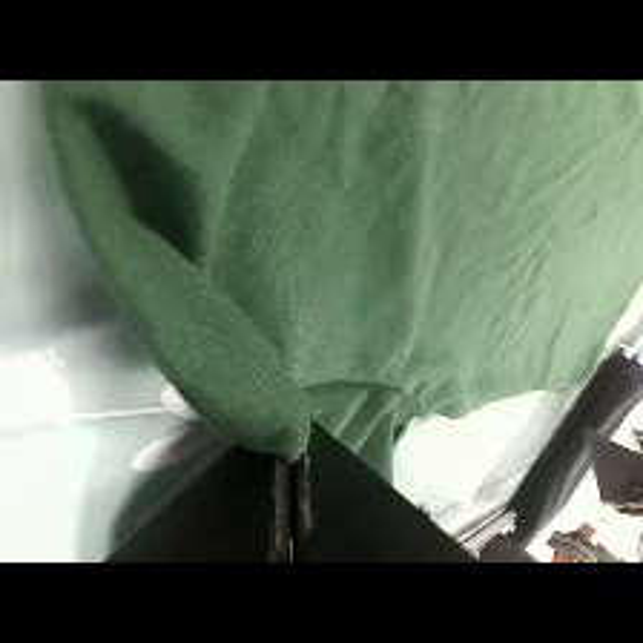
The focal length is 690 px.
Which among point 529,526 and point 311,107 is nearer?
point 311,107

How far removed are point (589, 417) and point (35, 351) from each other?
776mm

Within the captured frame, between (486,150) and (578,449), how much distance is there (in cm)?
65.0

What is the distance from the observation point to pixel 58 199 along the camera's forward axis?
0.416ft

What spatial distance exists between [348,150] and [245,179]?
0.038 meters

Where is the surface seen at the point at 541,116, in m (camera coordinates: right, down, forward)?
(0.094, -0.085, 0.270)

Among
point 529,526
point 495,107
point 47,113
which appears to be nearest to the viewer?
point 47,113

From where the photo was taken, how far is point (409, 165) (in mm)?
207

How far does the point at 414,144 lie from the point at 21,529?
15.0cm

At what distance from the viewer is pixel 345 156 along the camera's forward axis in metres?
0.185

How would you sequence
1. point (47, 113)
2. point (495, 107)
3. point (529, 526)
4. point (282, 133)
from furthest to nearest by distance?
point (529, 526) → point (495, 107) → point (282, 133) → point (47, 113)

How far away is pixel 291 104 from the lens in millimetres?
159

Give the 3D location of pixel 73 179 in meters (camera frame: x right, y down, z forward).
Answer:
(-0.041, -0.027, 0.123)

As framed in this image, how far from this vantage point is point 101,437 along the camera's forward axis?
0.171 meters

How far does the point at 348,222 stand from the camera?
0.204 meters

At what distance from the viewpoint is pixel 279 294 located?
19.1 centimetres

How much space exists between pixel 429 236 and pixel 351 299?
0.138 feet

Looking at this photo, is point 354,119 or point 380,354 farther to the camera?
point 380,354

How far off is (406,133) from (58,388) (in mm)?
118

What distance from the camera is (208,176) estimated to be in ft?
0.475

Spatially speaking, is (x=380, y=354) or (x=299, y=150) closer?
(x=299, y=150)

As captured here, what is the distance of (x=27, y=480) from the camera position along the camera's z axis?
0.159m

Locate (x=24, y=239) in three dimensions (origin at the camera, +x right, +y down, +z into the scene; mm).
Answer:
(-50, -17, 126)
